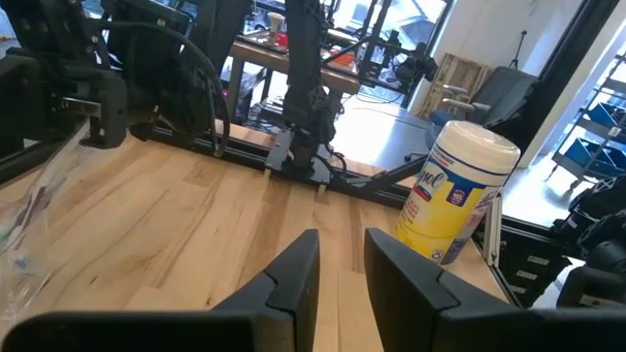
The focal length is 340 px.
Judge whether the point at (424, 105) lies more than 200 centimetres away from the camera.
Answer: yes
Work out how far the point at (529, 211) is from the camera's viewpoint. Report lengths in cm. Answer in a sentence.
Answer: Seen from the camera, the point at (529, 211) lies at a depth of 299.9 centimetres.
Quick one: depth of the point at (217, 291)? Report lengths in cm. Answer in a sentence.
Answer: In this image, the depth of the point at (217, 291) is roughly 36.9 centimetres.
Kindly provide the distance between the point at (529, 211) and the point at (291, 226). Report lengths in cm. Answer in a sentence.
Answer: Measured in 3D, the distance from the point at (529, 211) to the point at (291, 226) is 320.3 centimetres.
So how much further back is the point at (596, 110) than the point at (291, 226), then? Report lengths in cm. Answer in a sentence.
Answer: From the camera, the point at (596, 110) is more distant than the point at (291, 226) by 310.7 centimetres.
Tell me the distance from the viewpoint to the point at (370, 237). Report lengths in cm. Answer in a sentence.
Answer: The z-distance from the camera to the point at (370, 237) is 9.8 centimetres.
